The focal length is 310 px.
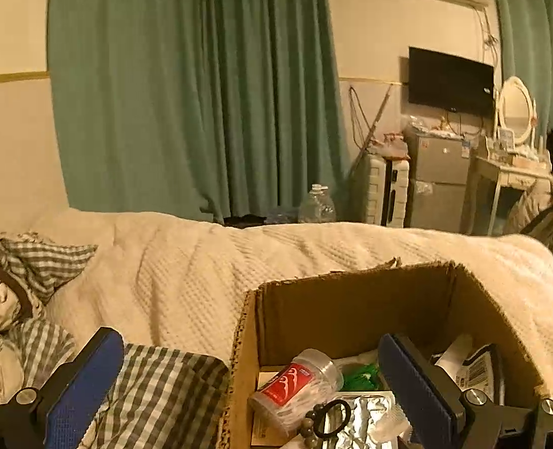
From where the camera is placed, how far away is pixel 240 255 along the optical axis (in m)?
0.542

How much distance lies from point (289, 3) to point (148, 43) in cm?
105.7

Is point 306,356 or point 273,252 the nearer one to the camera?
point 306,356

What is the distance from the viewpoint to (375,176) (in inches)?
67.86

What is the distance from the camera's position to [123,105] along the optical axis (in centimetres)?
104.3

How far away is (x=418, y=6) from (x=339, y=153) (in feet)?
4.208

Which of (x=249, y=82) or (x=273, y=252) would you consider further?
(x=249, y=82)

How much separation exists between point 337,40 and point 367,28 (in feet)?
0.761

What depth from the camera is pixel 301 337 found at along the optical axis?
0.341 meters

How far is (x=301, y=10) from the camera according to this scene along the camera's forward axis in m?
1.687

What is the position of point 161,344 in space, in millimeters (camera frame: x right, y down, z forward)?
(-149, 156, 364)

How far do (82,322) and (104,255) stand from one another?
0.617ft

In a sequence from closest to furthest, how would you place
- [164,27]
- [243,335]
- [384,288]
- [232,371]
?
[232,371], [243,335], [384,288], [164,27]

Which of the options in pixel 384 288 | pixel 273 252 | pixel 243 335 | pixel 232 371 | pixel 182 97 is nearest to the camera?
pixel 232 371

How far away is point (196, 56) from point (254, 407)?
196.5cm

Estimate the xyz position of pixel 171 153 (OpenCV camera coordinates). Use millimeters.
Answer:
(-524, -366, 1470)

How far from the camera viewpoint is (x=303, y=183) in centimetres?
208.8

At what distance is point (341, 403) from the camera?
0.772 feet

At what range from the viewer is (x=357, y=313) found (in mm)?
332

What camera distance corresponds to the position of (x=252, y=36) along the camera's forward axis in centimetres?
176.9

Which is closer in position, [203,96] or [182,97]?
[182,97]

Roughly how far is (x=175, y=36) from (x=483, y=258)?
5.807ft

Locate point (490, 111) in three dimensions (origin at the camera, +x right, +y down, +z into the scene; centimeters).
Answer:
(154.5, -82.0, 171.8)
